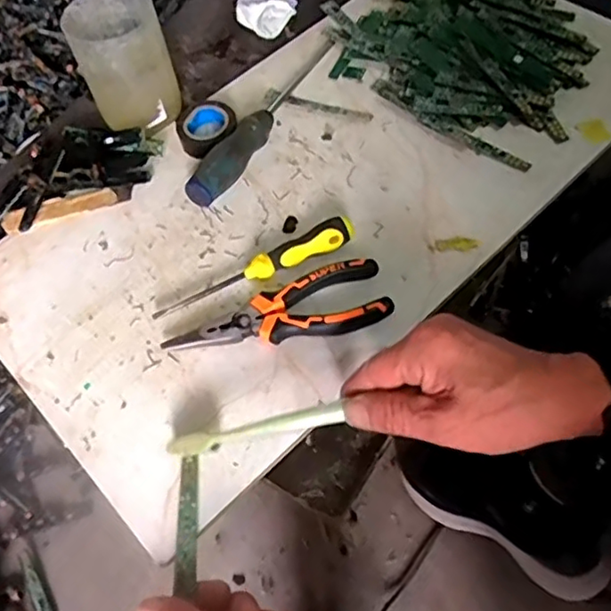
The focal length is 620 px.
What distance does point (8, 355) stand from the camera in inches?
17.44

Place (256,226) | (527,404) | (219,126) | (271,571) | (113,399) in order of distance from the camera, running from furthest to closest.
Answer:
(271,571) > (219,126) > (256,226) > (113,399) > (527,404)

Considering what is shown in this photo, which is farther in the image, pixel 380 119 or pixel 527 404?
pixel 380 119

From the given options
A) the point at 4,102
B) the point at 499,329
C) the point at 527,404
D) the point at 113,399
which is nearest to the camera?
the point at 527,404

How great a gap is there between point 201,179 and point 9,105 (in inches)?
33.16

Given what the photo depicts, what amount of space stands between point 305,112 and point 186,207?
0.141m

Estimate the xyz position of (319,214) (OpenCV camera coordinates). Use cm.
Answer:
(1.1, -7.2, 49.4)

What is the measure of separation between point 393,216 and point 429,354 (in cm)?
18.4

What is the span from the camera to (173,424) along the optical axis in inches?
16.12

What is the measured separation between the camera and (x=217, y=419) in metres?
0.410

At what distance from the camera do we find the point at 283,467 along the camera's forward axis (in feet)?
1.315

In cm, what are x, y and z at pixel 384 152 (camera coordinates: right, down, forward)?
(6.6, -12.8, 52.5)

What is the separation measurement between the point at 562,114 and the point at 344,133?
179 millimetres

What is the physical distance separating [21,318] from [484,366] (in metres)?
0.332

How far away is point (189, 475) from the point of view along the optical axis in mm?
384

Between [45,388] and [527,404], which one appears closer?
[527,404]

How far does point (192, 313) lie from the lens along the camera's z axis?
451mm

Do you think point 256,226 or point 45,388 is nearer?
point 45,388

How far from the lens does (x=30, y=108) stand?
1118 millimetres

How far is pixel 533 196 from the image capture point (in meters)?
0.481

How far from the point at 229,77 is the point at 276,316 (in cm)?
29.0

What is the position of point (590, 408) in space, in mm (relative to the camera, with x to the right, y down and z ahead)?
(140, 51, 310)

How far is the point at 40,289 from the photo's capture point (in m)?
0.471
